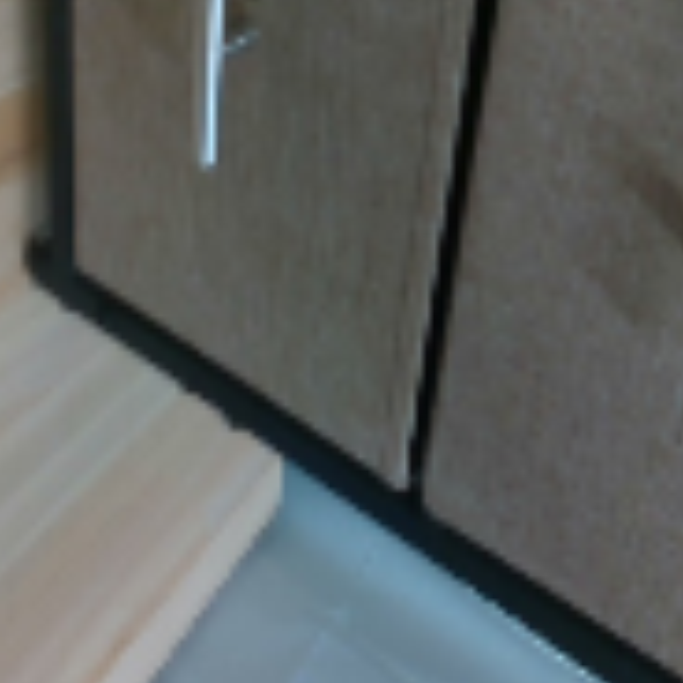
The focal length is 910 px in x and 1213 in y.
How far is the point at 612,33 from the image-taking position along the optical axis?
33.3 centimetres

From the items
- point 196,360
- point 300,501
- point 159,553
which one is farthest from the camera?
point 300,501

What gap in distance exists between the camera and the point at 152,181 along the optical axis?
0.455m

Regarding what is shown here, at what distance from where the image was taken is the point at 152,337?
19.26 inches

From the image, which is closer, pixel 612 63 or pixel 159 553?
pixel 612 63

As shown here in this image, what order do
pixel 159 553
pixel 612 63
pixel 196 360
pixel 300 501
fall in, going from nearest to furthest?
1. pixel 612 63
2. pixel 196 360
3. pixel 159 553
4. pixel 300 501

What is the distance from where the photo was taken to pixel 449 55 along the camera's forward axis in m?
0.363

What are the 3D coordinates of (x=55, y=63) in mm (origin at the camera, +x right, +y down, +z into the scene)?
(-146, -107, 467)

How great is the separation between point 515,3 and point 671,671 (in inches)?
8.39

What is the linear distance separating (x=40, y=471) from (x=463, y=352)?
0.298m

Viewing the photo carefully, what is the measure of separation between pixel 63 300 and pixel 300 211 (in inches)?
6.62

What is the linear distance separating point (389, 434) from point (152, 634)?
394mm

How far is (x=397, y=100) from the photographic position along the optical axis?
1.240 ft

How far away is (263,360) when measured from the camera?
451 mm

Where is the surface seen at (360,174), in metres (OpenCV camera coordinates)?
(0.008, -0.054, 0.395)

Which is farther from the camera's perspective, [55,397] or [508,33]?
[55,397]

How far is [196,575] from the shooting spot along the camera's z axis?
0.790m

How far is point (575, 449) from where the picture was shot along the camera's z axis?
38.0 cm

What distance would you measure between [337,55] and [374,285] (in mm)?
76

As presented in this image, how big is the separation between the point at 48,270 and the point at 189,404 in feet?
0.696

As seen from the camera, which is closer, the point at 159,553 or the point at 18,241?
the point at 18,241

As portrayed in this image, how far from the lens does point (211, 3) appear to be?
14.98 inches

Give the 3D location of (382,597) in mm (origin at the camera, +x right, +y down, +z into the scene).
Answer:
(40, 191, 914)
